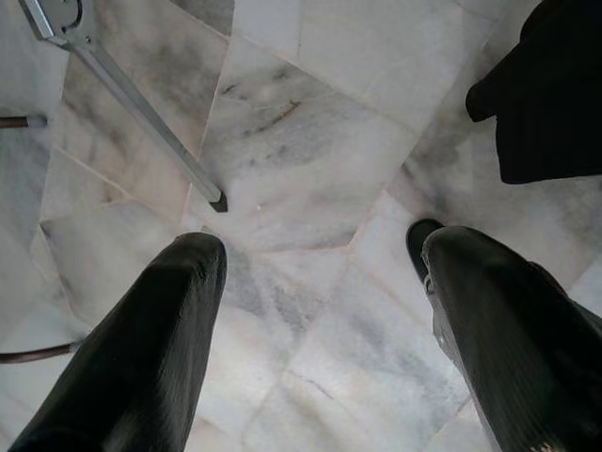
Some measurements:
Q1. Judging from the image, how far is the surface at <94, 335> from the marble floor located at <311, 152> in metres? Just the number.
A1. 0.594

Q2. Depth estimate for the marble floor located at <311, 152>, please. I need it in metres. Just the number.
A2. 0.636

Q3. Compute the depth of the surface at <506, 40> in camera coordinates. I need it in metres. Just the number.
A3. 0.549

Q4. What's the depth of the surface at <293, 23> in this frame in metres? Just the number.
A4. 0.614

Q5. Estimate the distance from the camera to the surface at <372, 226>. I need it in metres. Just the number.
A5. 0.629

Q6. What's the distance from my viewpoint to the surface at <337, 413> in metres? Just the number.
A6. 0.691

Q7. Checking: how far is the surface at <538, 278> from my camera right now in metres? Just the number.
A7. 0.068

